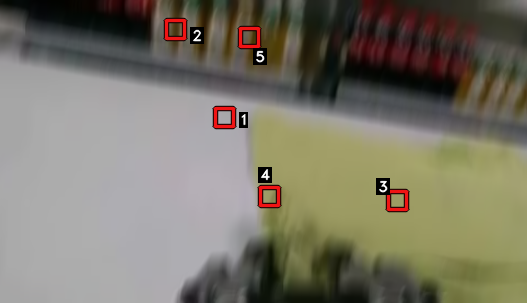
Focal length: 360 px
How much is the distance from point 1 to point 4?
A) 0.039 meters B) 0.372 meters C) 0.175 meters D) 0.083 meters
C
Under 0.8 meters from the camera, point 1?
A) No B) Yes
B
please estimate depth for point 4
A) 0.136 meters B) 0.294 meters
B
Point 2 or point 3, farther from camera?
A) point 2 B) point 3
A
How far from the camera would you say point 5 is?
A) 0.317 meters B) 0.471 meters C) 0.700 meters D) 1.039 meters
D
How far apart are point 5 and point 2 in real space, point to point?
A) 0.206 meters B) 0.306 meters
A
